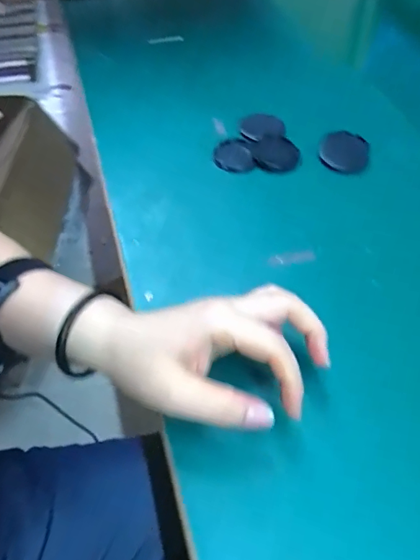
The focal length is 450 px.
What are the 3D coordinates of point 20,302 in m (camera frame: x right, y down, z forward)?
(-0.131, 0.014, 0.322)

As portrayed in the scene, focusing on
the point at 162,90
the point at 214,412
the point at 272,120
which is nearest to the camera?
the point at 214,412

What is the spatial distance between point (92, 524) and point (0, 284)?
23.7 cm

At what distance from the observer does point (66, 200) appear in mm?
1227

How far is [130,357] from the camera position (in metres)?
0.272

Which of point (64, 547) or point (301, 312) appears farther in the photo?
point (64, 547)

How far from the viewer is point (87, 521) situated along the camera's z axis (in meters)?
0.426

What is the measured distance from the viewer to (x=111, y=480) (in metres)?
0.451

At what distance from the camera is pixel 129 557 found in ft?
1.386

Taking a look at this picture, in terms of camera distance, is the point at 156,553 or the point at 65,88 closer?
the point at 156,553

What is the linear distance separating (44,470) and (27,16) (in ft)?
7.476

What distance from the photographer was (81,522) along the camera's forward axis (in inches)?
16.72

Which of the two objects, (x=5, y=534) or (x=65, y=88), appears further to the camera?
(x=65, y=88)

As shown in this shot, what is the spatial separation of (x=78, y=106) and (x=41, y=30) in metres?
0.697

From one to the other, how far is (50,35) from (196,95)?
6.798ft

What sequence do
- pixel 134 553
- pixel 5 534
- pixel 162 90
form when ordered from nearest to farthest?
pixel 5 534, pixel 134 553, pixel 162 90

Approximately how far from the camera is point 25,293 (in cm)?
32.4

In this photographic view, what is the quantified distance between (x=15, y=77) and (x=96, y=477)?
203.7 centimetres

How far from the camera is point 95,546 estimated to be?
0.418 meters

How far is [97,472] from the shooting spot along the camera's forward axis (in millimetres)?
458

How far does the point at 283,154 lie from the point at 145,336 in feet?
0.880

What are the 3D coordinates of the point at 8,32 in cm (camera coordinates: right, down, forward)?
(-93.2, -115.2, 201.5)

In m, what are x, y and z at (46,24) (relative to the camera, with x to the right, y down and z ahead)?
(-0.840, -1.316, 2.213)
